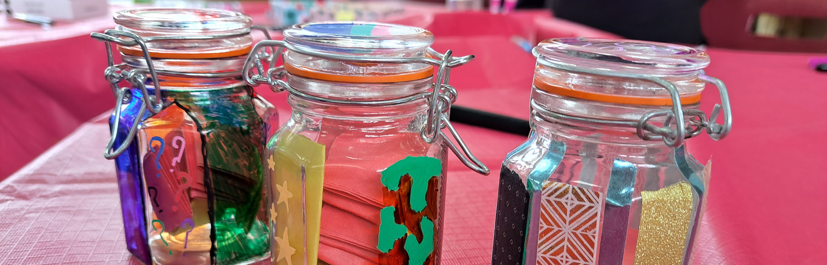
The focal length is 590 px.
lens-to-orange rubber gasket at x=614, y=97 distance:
166mm
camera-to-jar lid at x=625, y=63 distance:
165mm
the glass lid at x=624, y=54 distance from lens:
167mm
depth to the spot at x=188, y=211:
225mm
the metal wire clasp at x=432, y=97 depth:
187mm
